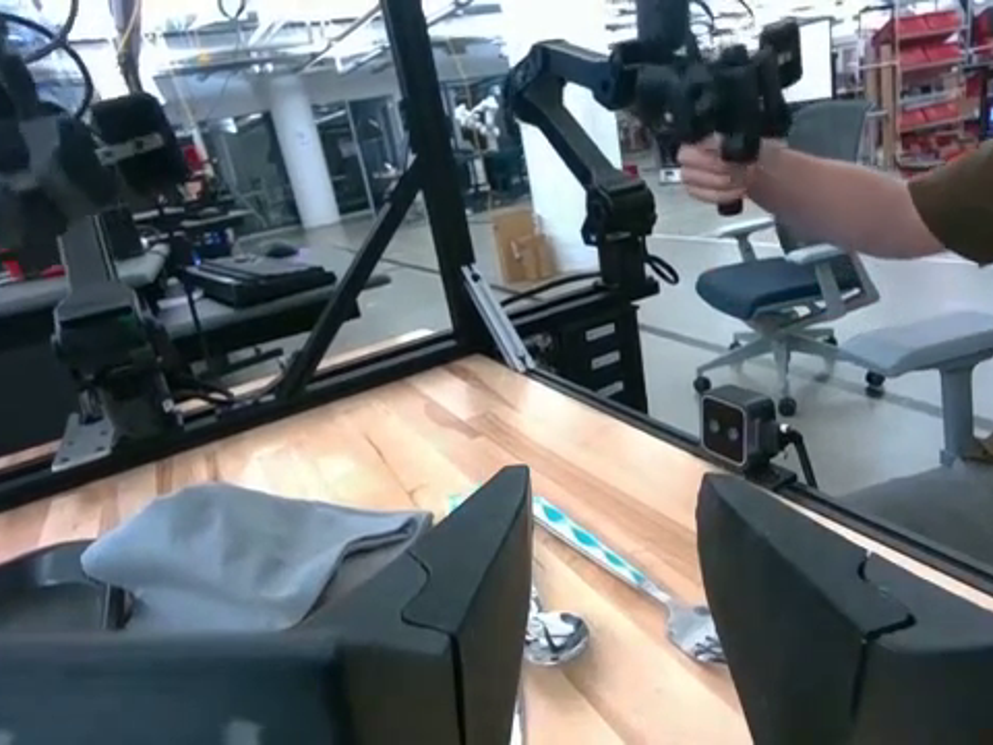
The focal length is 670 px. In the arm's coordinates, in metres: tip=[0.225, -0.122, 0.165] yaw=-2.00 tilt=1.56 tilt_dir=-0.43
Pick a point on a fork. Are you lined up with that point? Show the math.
Fork: pixel (694, 632)
Where the gripper would land if lowered straight down: below the picture
Gap right in the picture ≈ 0.031 m
Gap up in the picture ≈ 0.167 m
Picture right, in the arm's axes = (cos(yaw), sin(yaw)) = (cos(-2.00), sin(-2.00)) = (-0.416, -0.909)
Picture up, in the arm's axes = (-sin(yaw), cos(yaw)) = (0.909, -0.416)
Move = gap right × picture right + gap up × picture up = 0.031 × (-0.416, -0.909) + 0.167 × (0.909, -0.416) = (0.139, -0.098) m
Target = tip + move = (0.225, -0.122) + (0.139, -0.098) = (0.364, -0.220) m
Distance to move = √(0.139² + (-0.098)²) = 0.170 m
Lined up (within 0.02 m)? 0.170 ≥ 0.02, so no
